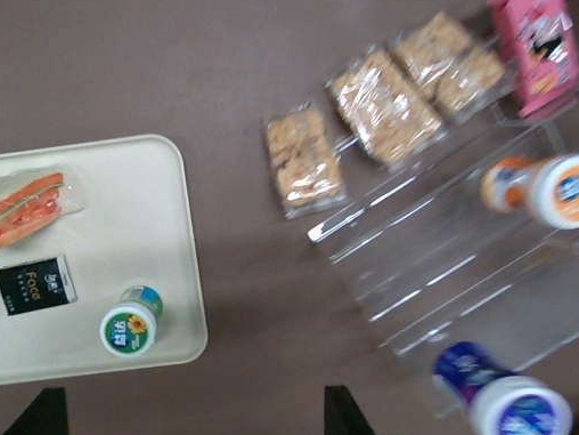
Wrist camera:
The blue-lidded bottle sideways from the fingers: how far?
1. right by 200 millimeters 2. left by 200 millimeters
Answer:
1
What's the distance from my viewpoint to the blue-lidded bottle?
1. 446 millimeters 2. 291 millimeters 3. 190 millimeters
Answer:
2
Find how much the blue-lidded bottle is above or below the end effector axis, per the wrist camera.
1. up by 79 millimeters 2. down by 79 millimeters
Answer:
2
